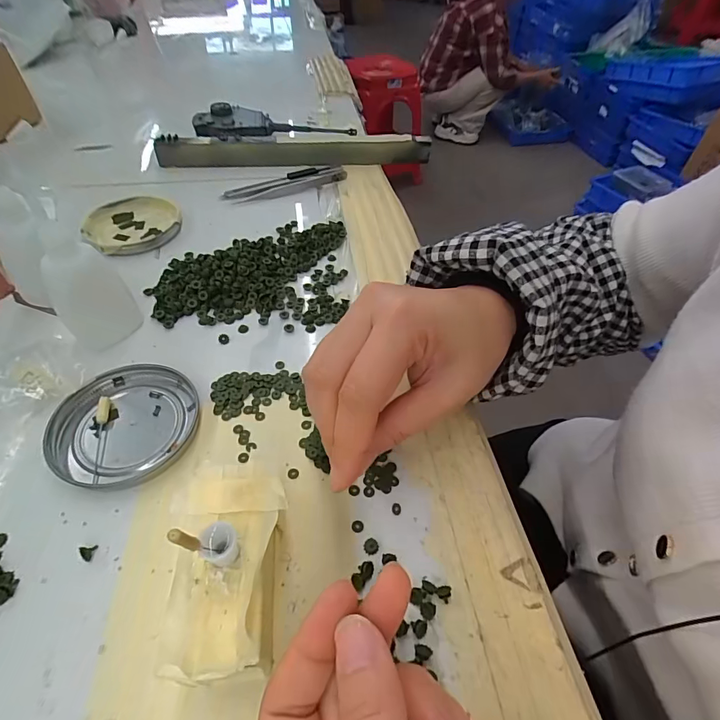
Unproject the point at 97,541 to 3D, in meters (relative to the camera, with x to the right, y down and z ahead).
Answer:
(-0.128, 0.088, 0.202)

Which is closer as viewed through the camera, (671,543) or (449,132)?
(671,543)

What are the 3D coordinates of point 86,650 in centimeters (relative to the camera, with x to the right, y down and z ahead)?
(-11.4, 12.2, 17.3)

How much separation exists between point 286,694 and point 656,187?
2.086m

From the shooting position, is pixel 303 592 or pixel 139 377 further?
pixel 139 377

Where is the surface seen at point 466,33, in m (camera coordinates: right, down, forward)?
(0.554, -1.696, 2.155)

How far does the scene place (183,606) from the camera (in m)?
0.157

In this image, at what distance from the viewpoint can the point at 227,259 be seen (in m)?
0.324

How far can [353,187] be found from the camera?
0.425 m

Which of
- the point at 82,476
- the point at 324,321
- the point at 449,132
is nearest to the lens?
the point at 82,476

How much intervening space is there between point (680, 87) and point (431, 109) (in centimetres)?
116.9

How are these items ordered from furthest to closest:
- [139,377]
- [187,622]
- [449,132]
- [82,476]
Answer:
[449,132], [139,377], [82,476], [187,622]

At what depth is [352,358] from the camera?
182 millimetres

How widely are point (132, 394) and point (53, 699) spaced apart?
14.7 cm

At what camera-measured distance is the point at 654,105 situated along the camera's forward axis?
1.947 metres

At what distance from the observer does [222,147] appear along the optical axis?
0.443 m

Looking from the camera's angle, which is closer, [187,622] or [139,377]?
[187,622]

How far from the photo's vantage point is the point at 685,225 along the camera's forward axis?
0.854ft

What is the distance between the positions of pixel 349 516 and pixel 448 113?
2.731m

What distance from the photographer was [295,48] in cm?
85.8

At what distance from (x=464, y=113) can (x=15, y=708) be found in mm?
2802

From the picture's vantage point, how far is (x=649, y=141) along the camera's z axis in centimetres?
196.9

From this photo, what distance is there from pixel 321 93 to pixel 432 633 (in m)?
0.678
